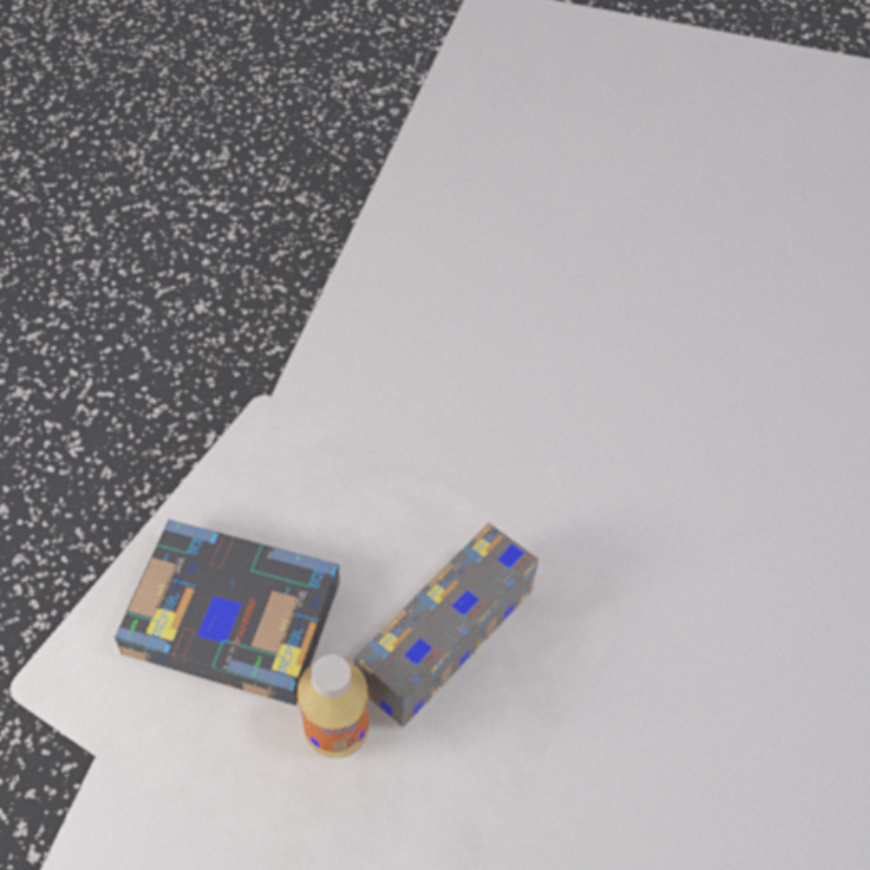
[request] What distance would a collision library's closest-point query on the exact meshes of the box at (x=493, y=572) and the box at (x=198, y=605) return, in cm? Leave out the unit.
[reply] 4.3
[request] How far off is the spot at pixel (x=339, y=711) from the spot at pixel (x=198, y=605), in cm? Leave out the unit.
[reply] 17.8
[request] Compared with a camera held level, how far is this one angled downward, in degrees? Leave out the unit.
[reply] 55
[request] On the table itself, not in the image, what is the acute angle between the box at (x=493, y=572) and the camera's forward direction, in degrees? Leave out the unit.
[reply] 38
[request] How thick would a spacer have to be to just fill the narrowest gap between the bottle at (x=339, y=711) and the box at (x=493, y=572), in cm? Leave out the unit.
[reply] 1.0
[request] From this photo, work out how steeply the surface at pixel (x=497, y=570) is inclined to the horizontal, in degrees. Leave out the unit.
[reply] 0
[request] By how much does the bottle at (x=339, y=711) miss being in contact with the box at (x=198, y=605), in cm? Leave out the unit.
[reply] 1.1
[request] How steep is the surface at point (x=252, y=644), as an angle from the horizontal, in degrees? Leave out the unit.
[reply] 0
